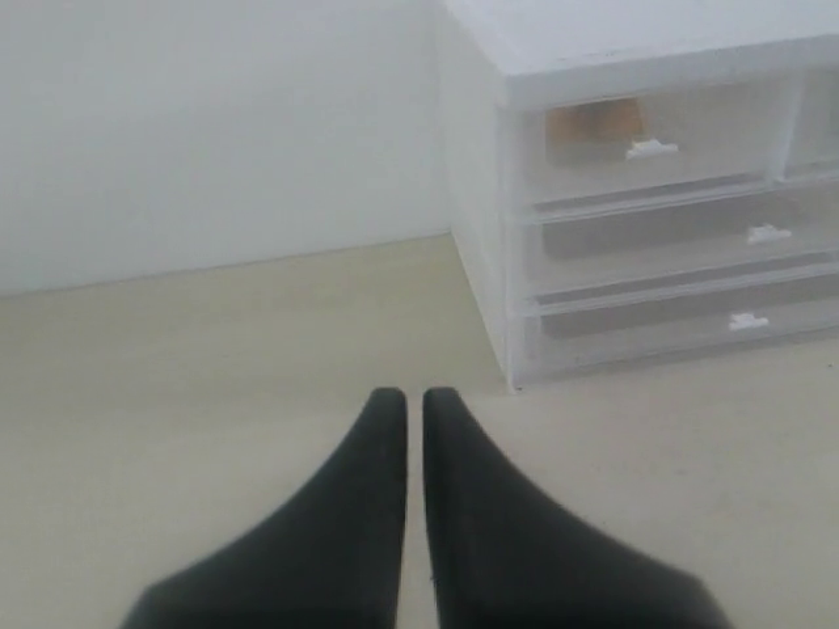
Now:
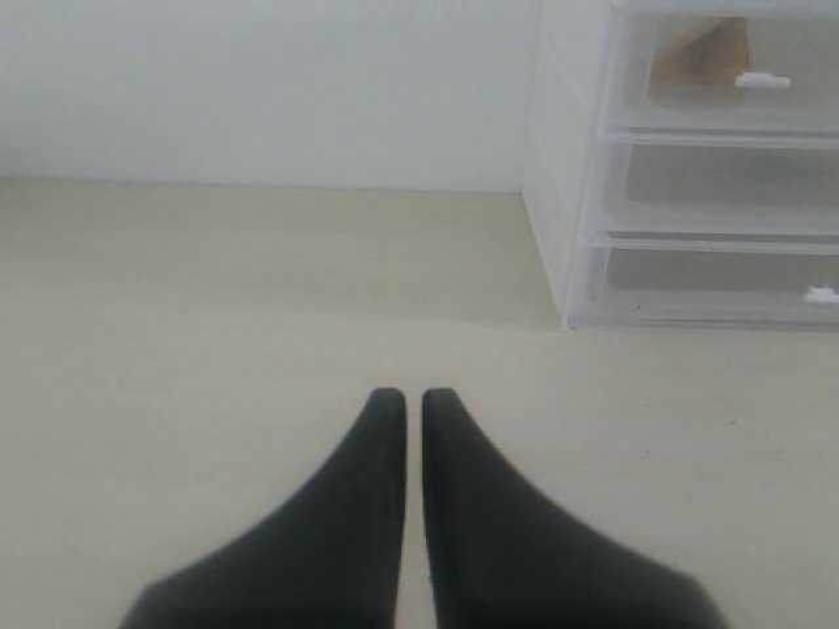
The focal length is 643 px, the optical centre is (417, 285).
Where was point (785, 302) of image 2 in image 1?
[712, 329]
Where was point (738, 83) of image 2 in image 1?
[629, 156]
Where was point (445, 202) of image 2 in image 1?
[379, 256]
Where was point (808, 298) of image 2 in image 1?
[731, 326]
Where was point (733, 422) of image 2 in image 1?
[678, 471]
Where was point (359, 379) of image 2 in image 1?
hidden
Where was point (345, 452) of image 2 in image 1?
on the gripper
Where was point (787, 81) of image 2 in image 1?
[675, 148]
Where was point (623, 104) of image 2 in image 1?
[526, 185]
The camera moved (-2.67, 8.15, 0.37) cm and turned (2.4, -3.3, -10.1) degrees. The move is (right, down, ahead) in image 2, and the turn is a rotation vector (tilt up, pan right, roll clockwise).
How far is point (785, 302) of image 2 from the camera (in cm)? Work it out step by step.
Same point in image 1: (712, 329)
Lens distortion: small
Corrected for the turn = (712, 329) rotated by (-2.4, 3.3, 10.1) degrees = (744, 414)
Shift in y = 414 − 302 = 112 px
Pixels from centre = 414 − 285 = 129 px
Depth = (focal length × move down − pixels from centre × move ahead) ÷ shift = (643 × 8.15 − 129 × 0.37) ÷ 112 = (5240.45 − 47.73) ÷ 112 = 5192.72 ÷ 112 = 46.4 cm
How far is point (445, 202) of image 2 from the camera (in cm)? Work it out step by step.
Same point in image 1: (379, 256)
Lens distortion: small
Corrected for the turn = (379, 256) rotated by (-2.4, 3.3, 10.1) degrees = (419, 280)
Shift in y = 280 − 202 = 78 px
Pixels from centre = 280 − 285 = -5 px
Depth = (focal length × move down − pixels from centre × move ahead) ÷ shift = (643 × 8.15 − (-5) × 0.37) ÷ 78 = (5240.45 − (-1.85)) ÷ 78 = 5242.3 ÷ 78 = 67.2 cm
